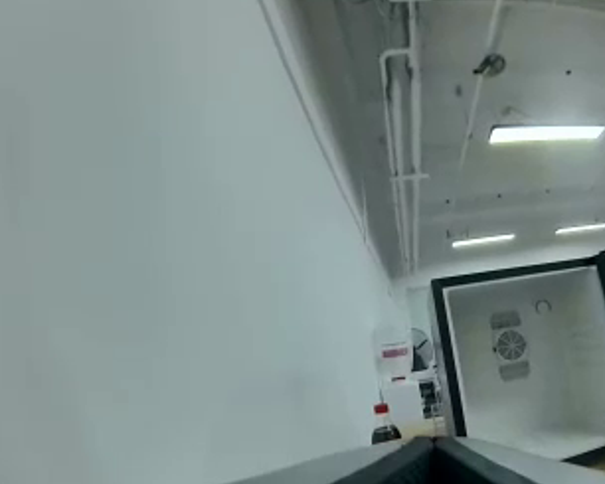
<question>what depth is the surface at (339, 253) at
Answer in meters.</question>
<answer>Looks like 1.692 m.</answer>
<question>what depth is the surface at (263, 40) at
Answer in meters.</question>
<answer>Looks like 1.005 m.</answer>
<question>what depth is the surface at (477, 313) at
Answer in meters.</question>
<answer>Looks like 0.679 m.</answer>
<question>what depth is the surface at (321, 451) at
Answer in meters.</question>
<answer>Looks like 0.780 m.</answer>
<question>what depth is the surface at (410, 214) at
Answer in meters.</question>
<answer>Looks like 3.886 m.</answer>
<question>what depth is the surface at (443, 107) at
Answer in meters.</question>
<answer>Looks like 2.827 m.</answer>
